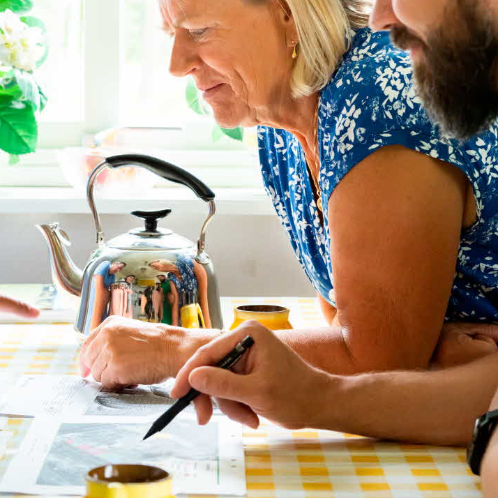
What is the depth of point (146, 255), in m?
1.653
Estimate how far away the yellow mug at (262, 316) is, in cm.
170.2
